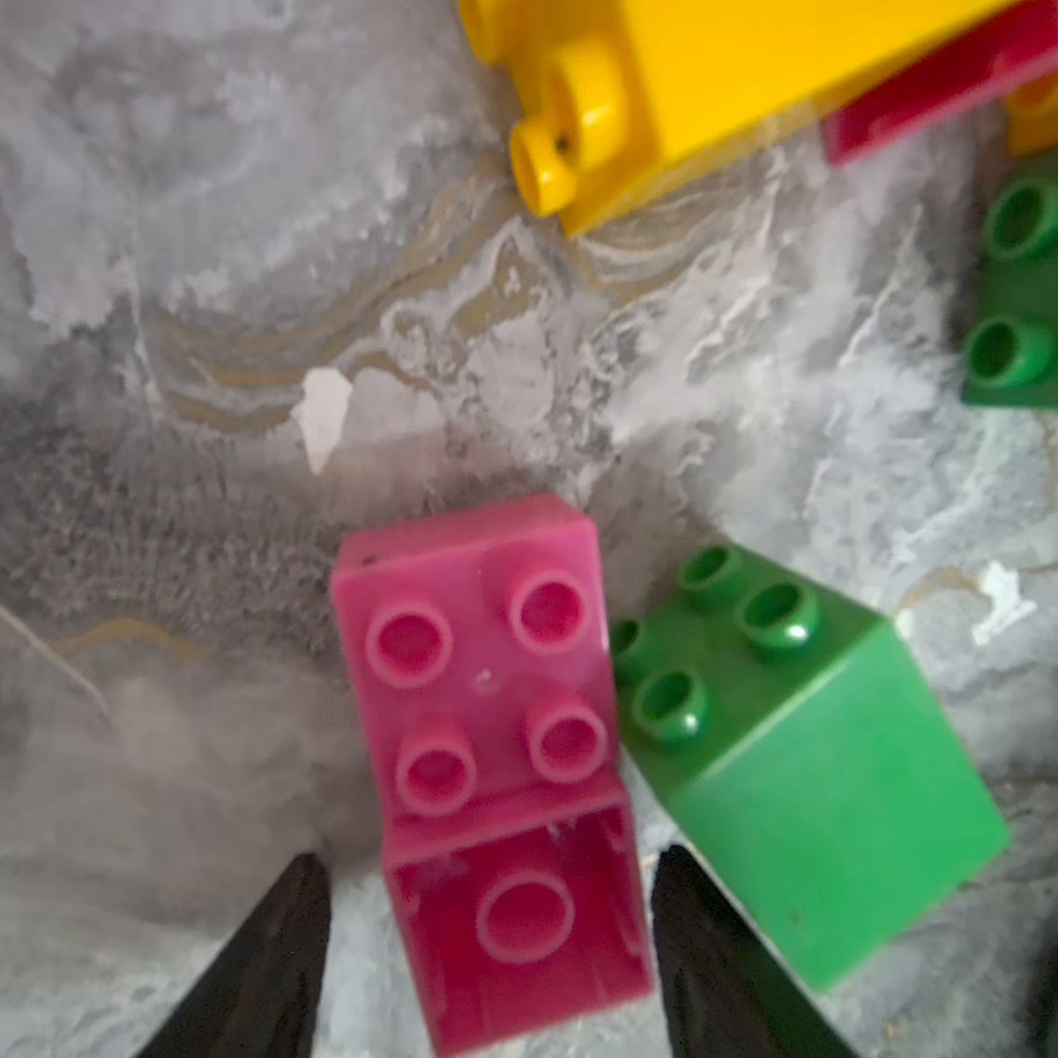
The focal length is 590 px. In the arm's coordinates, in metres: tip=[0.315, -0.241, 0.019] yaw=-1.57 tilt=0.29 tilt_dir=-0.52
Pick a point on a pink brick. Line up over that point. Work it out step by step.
Pink brick: pixel (467, 597)
Going straight down, the gripper lands at: (483, 889)
Offset right in the image ~ -0.005 m
Offset up in the image ~ 0.050 m
Image right, in the arm's axes = (cos(yaw), sin(yaw)) = (cos(-1.57), sin(-1.57)) = (0.001, -1.000)
Image up, in the arm's axes = (-sin(yaw), cos(yaw)) = (1.000, 0.001)
Move = offset right * image right + offset up * image up = -0.005 * (0.001, -1.000) + 0.050 * (1.000, 0.001) = (0.050, 0.005) m
New position = tip + move = (0.315, -0.241) + (0.050, 0.005) = (0.365, -0.236) m
Distance to move = sqrt(0.050**2 + 0.005**2) = 0.050 m
Already lined up (within 0.02 m)? 0.050 >= 0.02, so no
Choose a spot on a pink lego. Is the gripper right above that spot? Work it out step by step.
Pink lego: pixel (1026, 41)
Going straight down, the gripper lands at: (483, 889)
Offset right in the image ~ 0.049 m
Offset up in the image ~ 0.103 m
Image right, in the arm's axes = (cos(yaw), sin(yaw)) = (cos(-1.57), sin(-1.57)) = (0.001, -1.000)
Image up, in the arm's axes = (-sin(yaw), cos(yaw)) = (1.000, 0.001)
Move = offset right * image right + offset up * image up = 0.049 * (0.001, -1.000) + 0.103 * (1.000, 0.001) = (0.103, -0.049) m
New position = tip + move = (0.315, -0.241) + (0.103, -0.049) = (0.418, -0.290) m
Distance to move = sqrt(0.103**2 + (-0.049)**2) = 0.114 m
Lined up (within 0.02 m)? 0.114 >= 0.02, so no
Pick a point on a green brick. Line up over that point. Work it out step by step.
Green brick: pixel (791, 740)
Going straight down, the gripper lands at: (483, 889)
Offset right in the image ~ 0.031 m
Offset up in the image ~ 0.036 m
Image right, in the arm's axes = (cos(yaw), sin(yaw)) = (cos(-1.57), sin(-1.57)) = (0.001, -1.000)
Image up, in the arm's axes = (-sin(yaw), cos(yaw)) = (1.000, 0.001)
Move = offset right * image right + offset up * image up = 0.031 * (0.001, -1.000) + 0.036 * (1.000, 0.001) = (0.036, -0.031) m
New position = tip + move = (0.315, -0.241) + (0.036, -0.031) = (0.351, -0.272) m
Distance to move = sqrt(0.036**2 + (-0.031)**2) = 0.048 m
Already lined up (within 0.02 m)? 0.048 >= 0.02, so no
